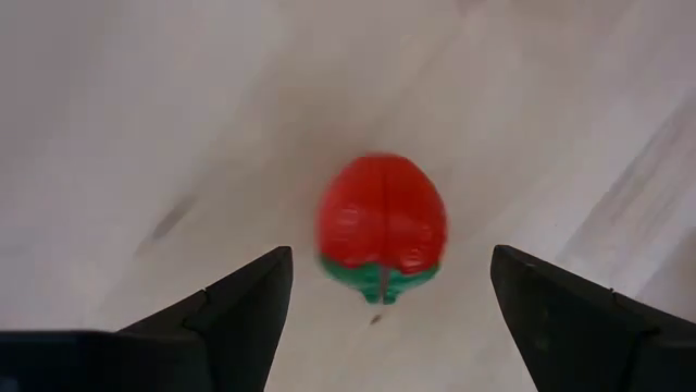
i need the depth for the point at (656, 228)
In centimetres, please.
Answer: ~15.7 cm.
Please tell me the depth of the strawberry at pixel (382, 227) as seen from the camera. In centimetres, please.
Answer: ~9.8 cm.
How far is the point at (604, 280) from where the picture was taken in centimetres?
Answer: ~15.9 cm.
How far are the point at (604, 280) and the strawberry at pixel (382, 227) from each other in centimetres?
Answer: ~12.6 cm.
